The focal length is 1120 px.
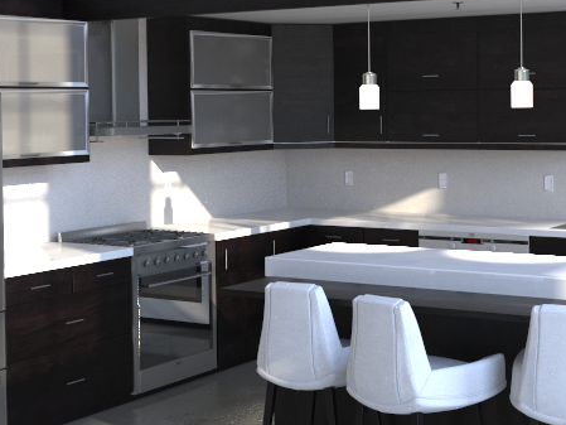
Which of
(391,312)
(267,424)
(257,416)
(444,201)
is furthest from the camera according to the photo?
(444,201)

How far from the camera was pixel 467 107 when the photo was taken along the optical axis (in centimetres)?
754

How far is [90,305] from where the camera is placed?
627 centimetres

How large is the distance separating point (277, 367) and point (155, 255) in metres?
2.10

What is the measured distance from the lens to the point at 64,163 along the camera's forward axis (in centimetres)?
650

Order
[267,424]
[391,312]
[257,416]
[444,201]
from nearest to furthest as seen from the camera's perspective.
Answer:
1. [391,312]
2. [267,424]
3. [257,416]
4. [444,201]

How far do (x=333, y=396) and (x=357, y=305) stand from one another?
518mm

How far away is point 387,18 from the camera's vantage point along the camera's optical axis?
25.1ft

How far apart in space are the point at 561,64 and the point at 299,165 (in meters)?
2.45

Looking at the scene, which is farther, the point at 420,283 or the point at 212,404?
the point at 212,404

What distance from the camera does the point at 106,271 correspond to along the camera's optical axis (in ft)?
20.9

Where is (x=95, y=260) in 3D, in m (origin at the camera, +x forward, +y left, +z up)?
(6.27, 1.02, -0.26)

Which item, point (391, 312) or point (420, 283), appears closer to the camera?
point (391, 312)

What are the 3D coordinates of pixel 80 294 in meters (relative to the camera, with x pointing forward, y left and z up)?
(6.21, 1.08, -0.43)

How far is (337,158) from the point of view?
28.2 feet

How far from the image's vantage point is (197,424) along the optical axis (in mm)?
6106

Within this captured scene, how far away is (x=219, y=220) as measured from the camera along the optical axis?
798 cm

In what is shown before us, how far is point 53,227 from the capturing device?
273 inches

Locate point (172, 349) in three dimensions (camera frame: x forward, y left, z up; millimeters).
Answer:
(6835, 651, -811)

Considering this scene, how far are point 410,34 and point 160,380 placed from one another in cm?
291

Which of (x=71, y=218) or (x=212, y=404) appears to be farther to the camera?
(x=71, y=218)

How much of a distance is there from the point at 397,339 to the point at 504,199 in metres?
3.78

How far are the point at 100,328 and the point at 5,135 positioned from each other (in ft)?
3.84
